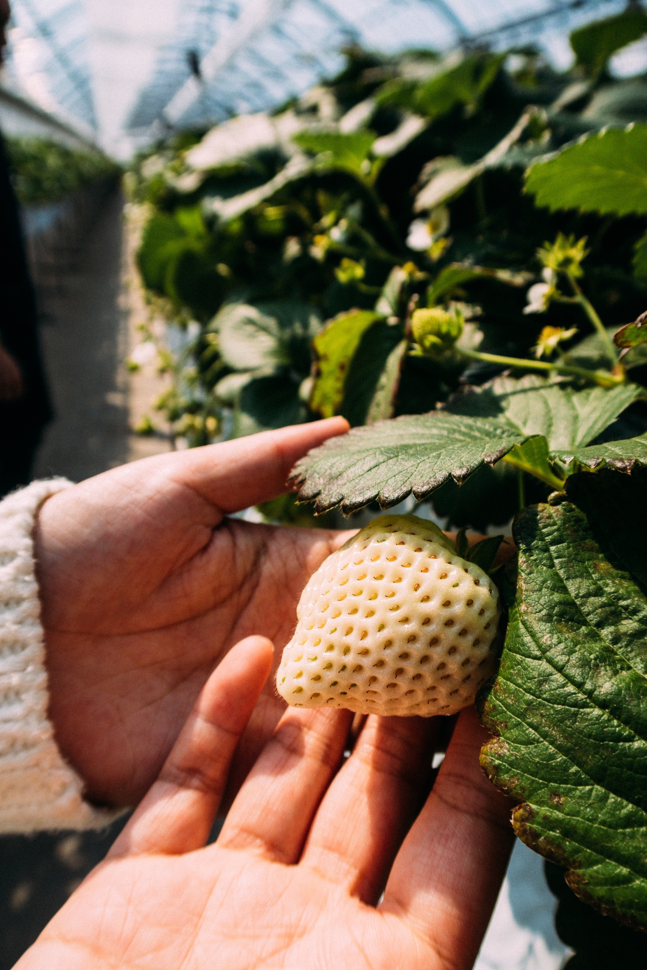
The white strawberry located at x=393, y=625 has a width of 4 centimeters.
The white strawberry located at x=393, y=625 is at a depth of 17 centimeters.
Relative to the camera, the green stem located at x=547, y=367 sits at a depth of 21 centimeters.
